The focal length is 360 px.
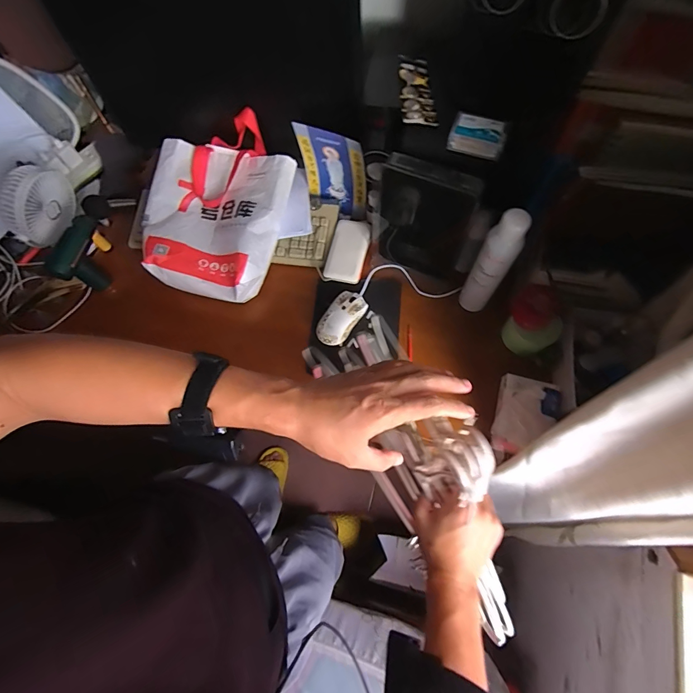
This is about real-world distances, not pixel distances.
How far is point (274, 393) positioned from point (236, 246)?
48.7cm

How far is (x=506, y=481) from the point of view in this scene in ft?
2.093

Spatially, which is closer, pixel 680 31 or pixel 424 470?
pixel 424 470

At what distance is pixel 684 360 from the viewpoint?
31.4 centimetres

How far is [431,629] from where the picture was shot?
35.4 cm

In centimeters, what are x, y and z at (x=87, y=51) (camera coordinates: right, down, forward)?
(-53.4, -61.0, 75.0)

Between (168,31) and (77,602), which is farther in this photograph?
(168,31)

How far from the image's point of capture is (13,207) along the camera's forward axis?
685 millimetres

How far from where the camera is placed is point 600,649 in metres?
0.628

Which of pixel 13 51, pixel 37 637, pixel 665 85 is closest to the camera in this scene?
pixel 37 637

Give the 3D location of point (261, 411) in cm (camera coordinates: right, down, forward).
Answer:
(-7.4, 5.7, 32.0)

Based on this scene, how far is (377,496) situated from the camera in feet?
4.670

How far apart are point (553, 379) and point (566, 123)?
419 millimetres

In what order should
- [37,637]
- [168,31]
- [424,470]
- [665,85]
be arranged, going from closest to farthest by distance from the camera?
[37,637]
[424,470]
[665,85]
[168,31]

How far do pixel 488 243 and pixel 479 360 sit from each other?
0.244 m

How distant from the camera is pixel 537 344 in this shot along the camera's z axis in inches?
26.18

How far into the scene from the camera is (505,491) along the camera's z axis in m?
0.668

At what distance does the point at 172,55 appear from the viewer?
0.731m

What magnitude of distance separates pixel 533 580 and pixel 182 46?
4.566 ft

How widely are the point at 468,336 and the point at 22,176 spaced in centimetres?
90.7

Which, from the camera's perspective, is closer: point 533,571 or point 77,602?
point 77,602

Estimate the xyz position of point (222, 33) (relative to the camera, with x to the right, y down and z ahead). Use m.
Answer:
(-0.220, -0.557, 0.647)

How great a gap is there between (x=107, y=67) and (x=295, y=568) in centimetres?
106.9
